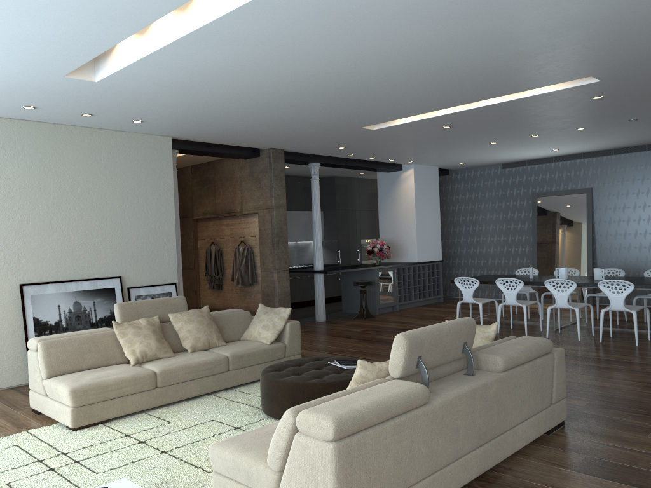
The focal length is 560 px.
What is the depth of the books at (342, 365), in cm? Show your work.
Edges: (327, 363), (357, 363)
Real size ~ 26.0 cm
Apparent size = 357 - 327 = 30 px
Distance from the camera = focal length * real size / apparent size = 560 * 26.0 / 30 = 485.3 cm
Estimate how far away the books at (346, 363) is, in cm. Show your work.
Edges: (333, 363), (357, 362)
Real size ~ 21.7 cm
Apparent size = sqrt((357 - 333)**2 + (363 - 362)**2) = 24 px
Distance from the camera = focal length * real size / apparent size = 560 * 21.7 / 24 = 506.3 cm
